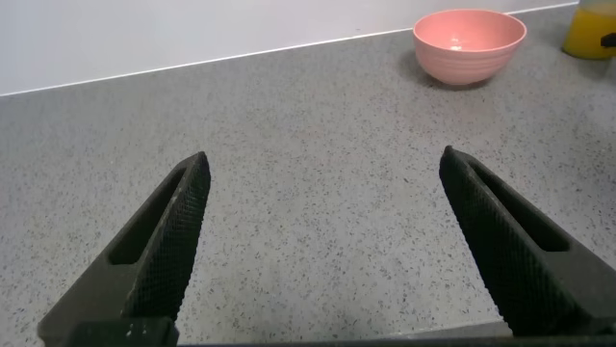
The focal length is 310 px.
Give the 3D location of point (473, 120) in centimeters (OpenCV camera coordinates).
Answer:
(22.6, -6.9, 40.9)

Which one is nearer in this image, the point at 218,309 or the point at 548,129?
the point at 218,309

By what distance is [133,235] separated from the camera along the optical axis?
8.2 centimetres

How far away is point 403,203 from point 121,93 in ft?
1.75

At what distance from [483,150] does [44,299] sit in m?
0.49

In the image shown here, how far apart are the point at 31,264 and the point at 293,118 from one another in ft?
1.15

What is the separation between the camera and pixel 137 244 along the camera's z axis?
0.08 m

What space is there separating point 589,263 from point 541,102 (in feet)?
1.47

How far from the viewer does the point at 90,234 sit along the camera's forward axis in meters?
0.34

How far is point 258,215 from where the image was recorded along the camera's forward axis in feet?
1.10

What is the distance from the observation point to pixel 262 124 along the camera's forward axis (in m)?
0.45

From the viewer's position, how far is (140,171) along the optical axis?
41.3 cm

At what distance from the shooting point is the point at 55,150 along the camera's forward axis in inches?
18.46

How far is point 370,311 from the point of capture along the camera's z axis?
0.834 feet

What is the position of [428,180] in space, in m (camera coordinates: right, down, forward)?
(0.141, 0.009, 0.345)

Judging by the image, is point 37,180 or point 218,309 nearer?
point 218,309

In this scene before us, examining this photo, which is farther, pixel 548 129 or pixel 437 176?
pixel 548 129
